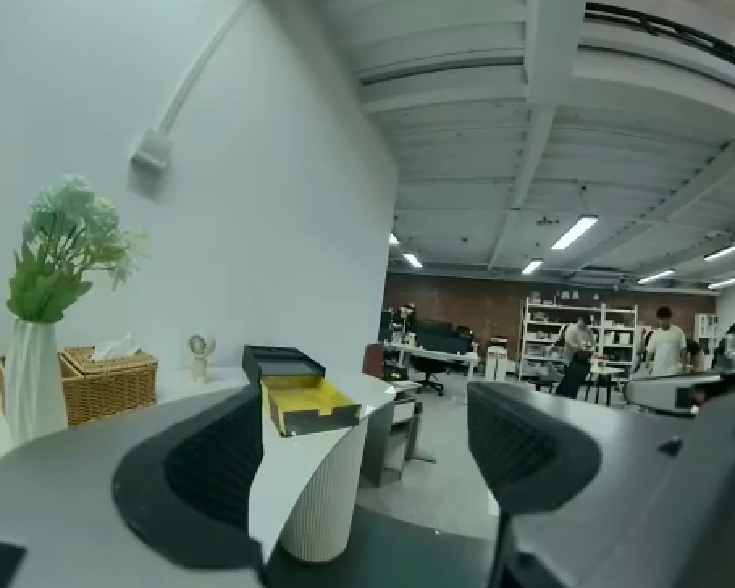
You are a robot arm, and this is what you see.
Under 5 metres from the camera, pixel (432, 435)? True or false? true
Under 0.7 metres from the camera, pixel (561, 131)? True or false? false
Under 0.3 metres from the camera, the box seen at (294, 398)? True or false? false
Under 0.6 metres from the camera, pixel (438, 100)? True or false? false
Under 2 metres from the camera, pixel (285, 249)? True or false? true
Under 2 metres from the camera, pixel (428, 291)? True or false? false
